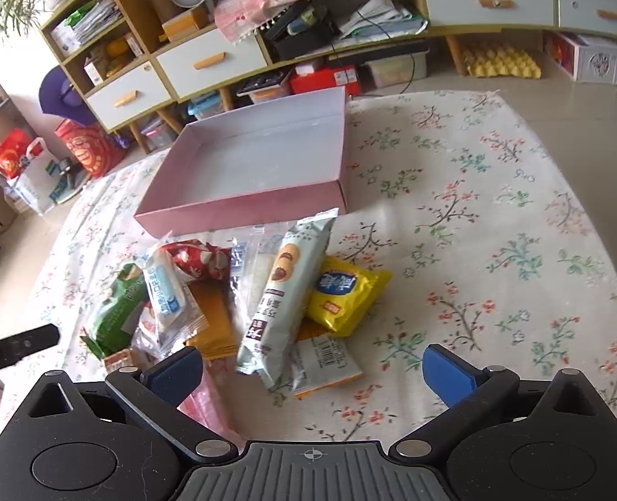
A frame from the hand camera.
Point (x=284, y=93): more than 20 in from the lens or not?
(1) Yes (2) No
1
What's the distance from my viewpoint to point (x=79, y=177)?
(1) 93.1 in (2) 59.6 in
2
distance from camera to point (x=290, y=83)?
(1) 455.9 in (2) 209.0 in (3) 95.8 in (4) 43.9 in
4
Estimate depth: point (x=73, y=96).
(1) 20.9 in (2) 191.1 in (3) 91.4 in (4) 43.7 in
4
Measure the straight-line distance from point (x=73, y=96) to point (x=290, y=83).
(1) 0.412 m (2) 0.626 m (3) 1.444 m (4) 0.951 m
4
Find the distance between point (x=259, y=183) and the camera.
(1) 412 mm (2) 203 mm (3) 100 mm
1
